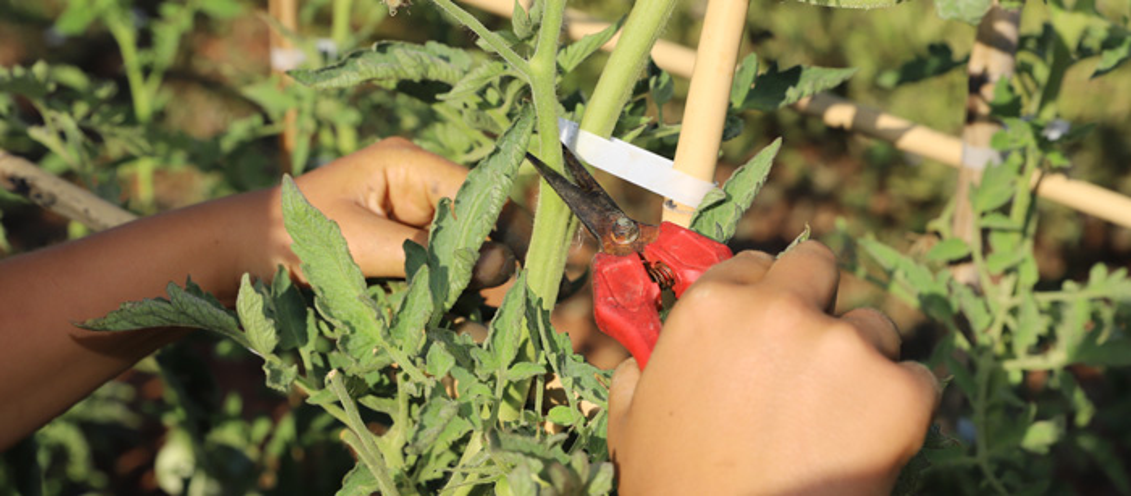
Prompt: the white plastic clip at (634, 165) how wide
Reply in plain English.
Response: The white plastic clip at (634, 165): about 1.2 centimetres.

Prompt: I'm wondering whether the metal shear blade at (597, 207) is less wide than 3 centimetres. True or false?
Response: True

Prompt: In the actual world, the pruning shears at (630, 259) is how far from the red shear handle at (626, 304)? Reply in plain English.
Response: I get 1.7 centimetres.

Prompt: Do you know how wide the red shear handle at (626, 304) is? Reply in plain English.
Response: Best guess: 2.3 centimetres.

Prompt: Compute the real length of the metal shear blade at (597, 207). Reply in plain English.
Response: I'd guess 5.2 centimetres.

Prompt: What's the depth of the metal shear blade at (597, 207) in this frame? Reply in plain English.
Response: 53.4 centimetres, roughly.

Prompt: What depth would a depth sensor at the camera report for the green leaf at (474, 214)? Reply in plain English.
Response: The green leaf at (474, 214) sits about 51.6 centimetres away.

